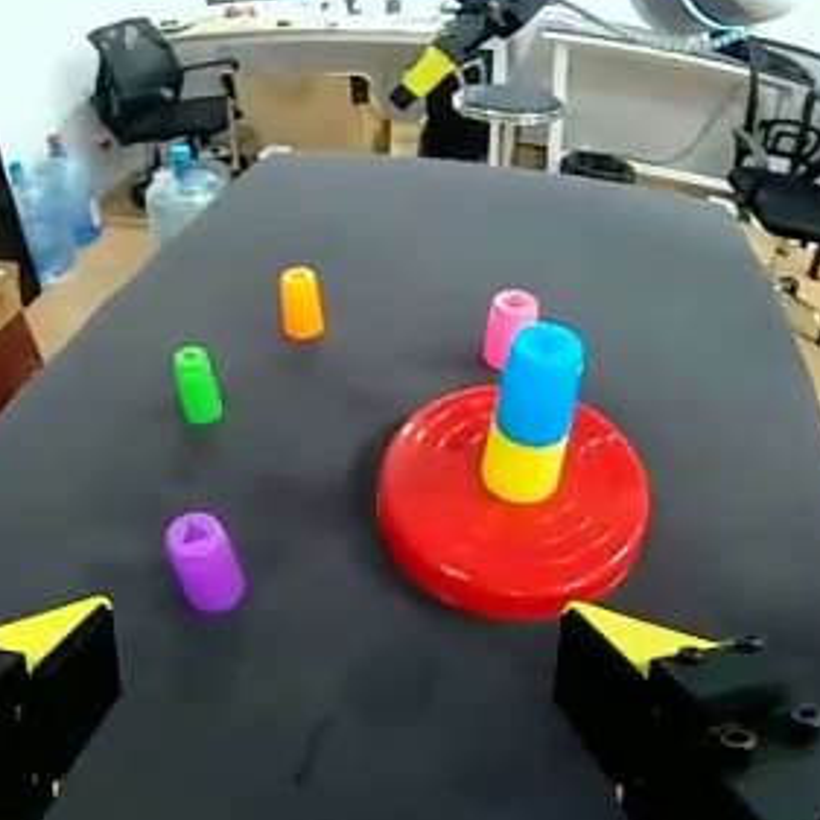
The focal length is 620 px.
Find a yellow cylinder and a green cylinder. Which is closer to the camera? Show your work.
Yellow cylinder: at (517, 471), depth ≈ 35.2 cm
Green cylinder: at (202, 404), depth ≈ 46.3 cm
Depths: 35.2 < 46.3
Closer to the camera: yellow cylinder
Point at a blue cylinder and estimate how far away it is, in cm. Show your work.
Location: (544, 363)
Opposite edges: (531, 443), (550, 325)
Size in the image = √((550 - 531)² + (443 - 325)²) = 120 px
Physical size ≈ 6.6 cm
Distance = focal length · physical size / size in the image = 620 · 6.6 / 120 = 34.1 cm
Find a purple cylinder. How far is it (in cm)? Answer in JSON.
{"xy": [202, 552], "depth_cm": 31.3}
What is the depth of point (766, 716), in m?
0.071
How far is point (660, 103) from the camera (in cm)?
253.4
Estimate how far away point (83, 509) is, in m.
0.403
